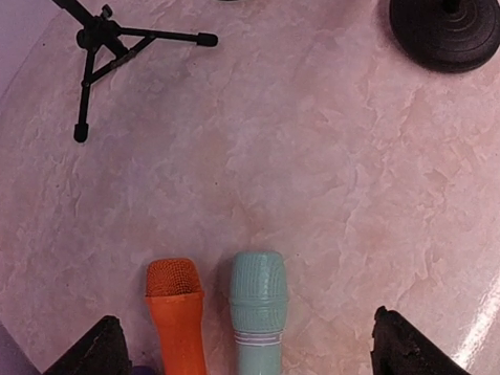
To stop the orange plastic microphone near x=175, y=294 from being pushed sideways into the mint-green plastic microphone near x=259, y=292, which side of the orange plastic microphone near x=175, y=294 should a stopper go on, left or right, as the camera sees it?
Right.
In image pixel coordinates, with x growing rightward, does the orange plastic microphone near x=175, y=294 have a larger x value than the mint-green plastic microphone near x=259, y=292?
No.
